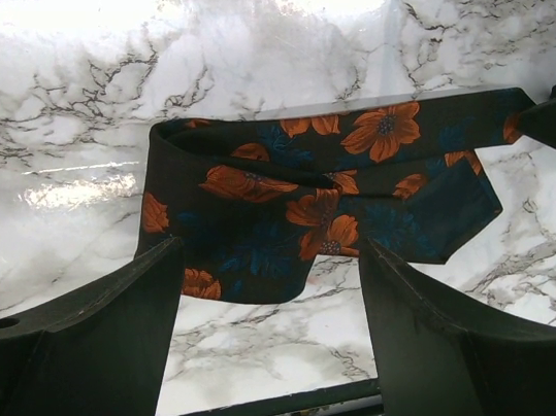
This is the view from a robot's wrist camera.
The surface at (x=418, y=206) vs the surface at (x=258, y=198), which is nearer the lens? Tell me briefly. That's the surface at (x=258, y=198).
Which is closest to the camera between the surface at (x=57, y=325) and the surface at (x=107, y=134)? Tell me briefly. The surface at (x=57, y=325) is nearer.
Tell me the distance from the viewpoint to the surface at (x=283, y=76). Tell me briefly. About 20.3 cm.
